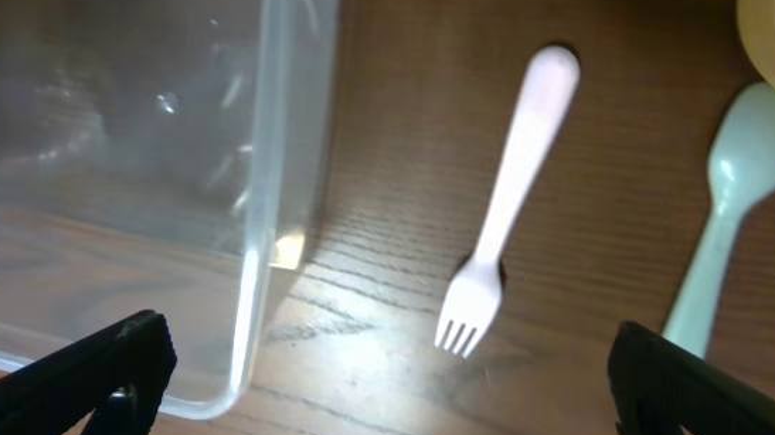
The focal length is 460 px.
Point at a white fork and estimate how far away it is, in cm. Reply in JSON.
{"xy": [553, 70], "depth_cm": 19.8}
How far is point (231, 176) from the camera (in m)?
0.241
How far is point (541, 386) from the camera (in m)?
0.237
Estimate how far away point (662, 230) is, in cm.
21.1
